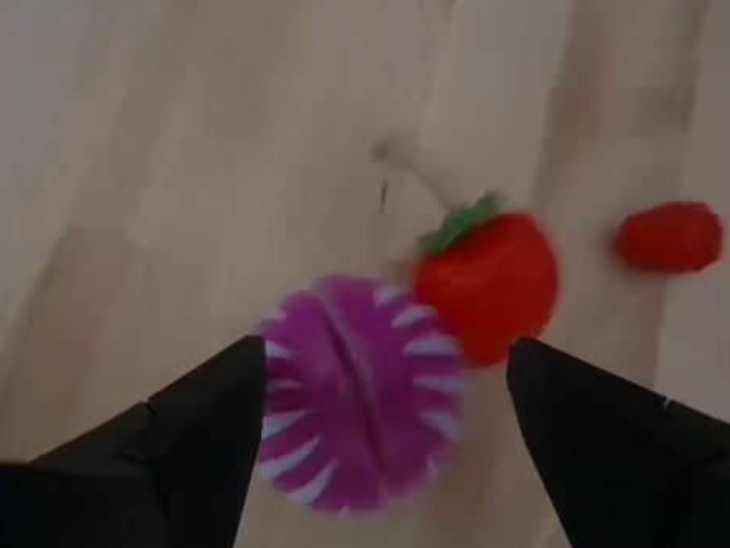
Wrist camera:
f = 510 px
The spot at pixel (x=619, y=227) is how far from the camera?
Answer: about 6.7in
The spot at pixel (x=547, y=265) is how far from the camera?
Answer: about 5.4in
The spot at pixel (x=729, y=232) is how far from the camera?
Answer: about 7.0in
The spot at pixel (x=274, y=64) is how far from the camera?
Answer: about 6.4in
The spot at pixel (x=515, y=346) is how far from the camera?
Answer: about 4.2in
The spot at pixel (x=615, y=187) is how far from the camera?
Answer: about 6.8in
